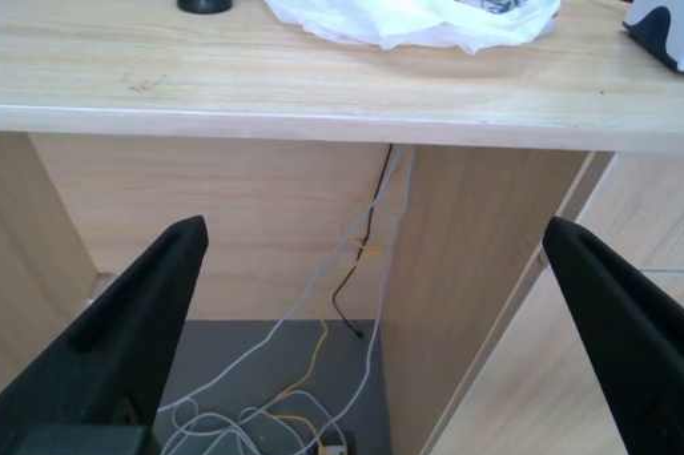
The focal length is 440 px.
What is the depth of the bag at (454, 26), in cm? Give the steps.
Physical size ~ 20.9 cm
Endpoints: (302, 26), (548, 26)
Size in the image = 548 - 302 = 246 px
Depth = focal length * physical size / size in the image = 440 * 20.9 / 246 = 37.4 cm
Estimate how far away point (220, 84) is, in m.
0.33
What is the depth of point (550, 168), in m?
0.40
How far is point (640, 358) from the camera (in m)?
0.09
